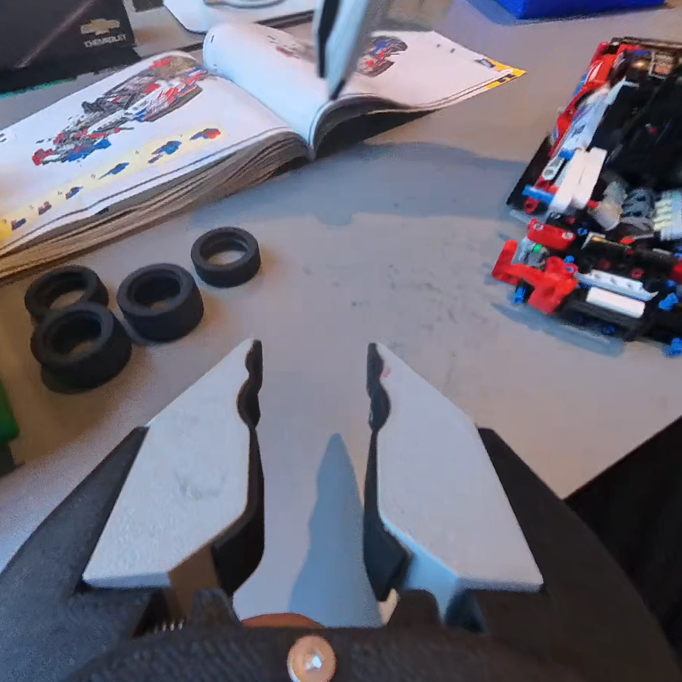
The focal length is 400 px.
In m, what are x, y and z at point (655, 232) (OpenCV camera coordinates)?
(0.173, -0.058, 0.242)

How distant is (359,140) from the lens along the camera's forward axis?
1.199 feet

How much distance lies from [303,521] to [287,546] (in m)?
0.012

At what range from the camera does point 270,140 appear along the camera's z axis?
1.006 feet

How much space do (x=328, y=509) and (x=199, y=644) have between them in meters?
0.127

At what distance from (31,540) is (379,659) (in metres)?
0.060

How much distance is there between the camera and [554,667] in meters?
0.050

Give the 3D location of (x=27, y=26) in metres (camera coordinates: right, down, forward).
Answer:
(-0.338, -0.332, 0.445)

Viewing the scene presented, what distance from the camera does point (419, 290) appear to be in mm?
254

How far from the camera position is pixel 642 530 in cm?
24.9

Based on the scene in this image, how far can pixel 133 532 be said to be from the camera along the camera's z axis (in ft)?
0.211

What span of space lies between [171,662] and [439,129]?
0.413 meters

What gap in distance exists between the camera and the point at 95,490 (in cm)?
7.2

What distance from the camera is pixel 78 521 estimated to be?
65mm

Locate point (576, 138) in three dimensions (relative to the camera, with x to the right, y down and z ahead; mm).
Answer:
(144, -123, 273)

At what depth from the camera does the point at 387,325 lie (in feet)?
0.772

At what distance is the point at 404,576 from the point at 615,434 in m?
0.173
